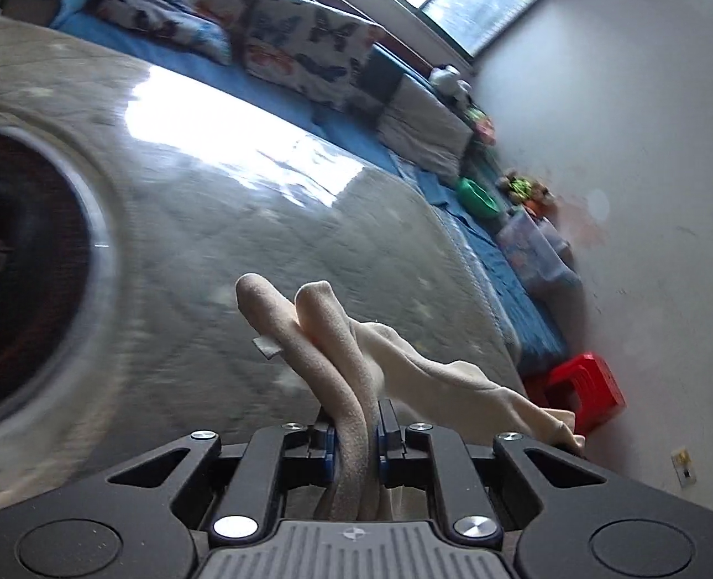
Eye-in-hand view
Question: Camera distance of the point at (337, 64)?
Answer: 1.8 meters

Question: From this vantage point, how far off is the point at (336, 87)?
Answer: 1.9 meters

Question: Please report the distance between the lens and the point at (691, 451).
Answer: 1.3 meters

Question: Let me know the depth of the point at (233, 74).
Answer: 1.4 meters

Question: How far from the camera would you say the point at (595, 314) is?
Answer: 1.9 meters

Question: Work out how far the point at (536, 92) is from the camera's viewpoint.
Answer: 2.5 meters

